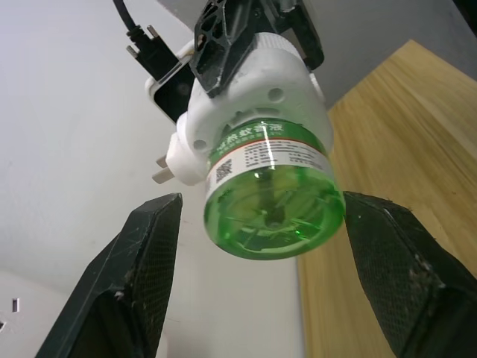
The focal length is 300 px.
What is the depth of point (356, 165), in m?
0.441
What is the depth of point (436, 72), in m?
0.424
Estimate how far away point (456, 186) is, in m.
0.293
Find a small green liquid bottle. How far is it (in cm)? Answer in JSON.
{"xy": [276, 203], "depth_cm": 8.6}
